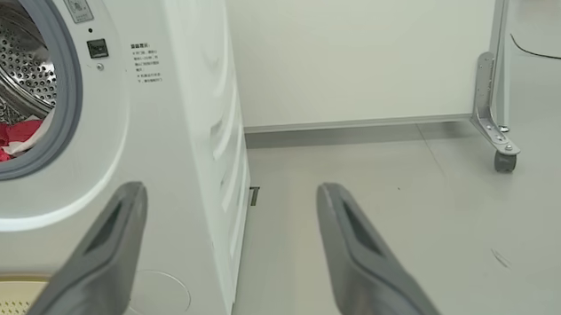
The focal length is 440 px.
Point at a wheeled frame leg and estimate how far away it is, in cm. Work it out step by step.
Position in the image: (485, 123)
Edge pixels: (477, 64), (504, 172)
Size in the image = sqrt((504 - 477)^2 + (172 - 64)^2) = 111 px
True size ≈ 25.5 cm
Distance from the camera = focal length * true size / size in the image = 440 * 25.5 / 111 = 101.1 cm
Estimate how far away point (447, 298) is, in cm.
69.5
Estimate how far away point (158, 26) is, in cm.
46.0
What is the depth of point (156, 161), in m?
0.543
